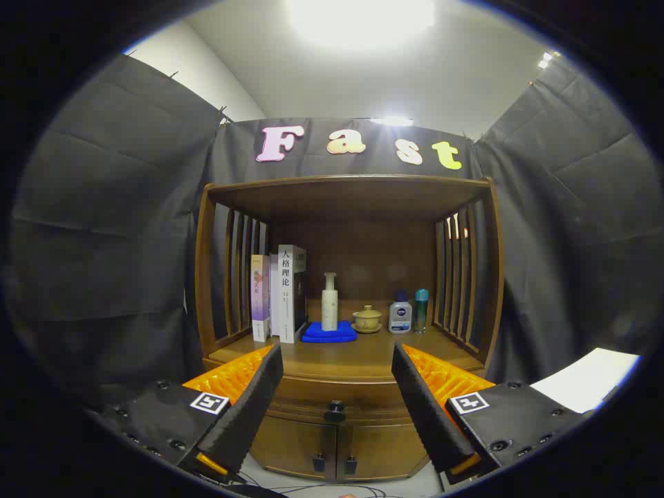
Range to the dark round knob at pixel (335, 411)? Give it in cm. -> 28.9cm
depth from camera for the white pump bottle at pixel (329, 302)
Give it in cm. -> 57.5cm
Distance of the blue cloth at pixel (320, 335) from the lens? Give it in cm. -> 50.6cm
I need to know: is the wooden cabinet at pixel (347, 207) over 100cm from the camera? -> nope
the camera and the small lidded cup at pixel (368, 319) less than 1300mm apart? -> yep
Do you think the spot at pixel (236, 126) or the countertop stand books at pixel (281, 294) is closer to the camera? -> the countertop stand books at pixel (281, 294)
